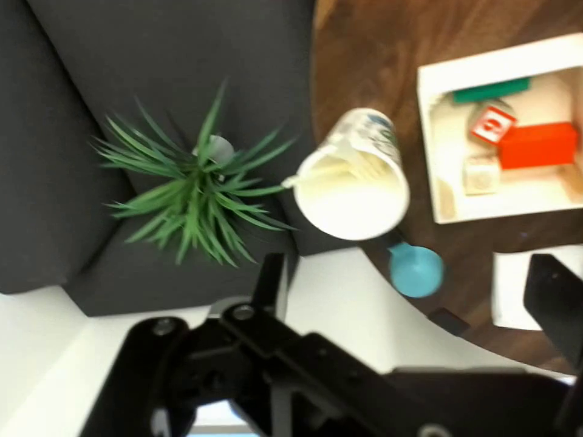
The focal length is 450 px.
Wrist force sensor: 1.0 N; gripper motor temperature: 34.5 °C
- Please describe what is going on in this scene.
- A wrist or hand-held camera looks down at a dark wooden table with a curved edge, beside a dark grey sofa. On the table are a paper cup, a blue scoop and a white tray holding a few small items, while a spiky green plant appears over the sofa. Black gripper parts show along the bottom of the view.
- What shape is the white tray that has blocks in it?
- Rectangular, with raised sides
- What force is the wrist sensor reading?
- 1.0 N
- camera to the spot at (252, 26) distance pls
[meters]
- approx. 1.02 m
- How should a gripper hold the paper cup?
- Gently by the sides, without crushing it
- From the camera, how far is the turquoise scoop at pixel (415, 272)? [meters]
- approx. 0.49 m
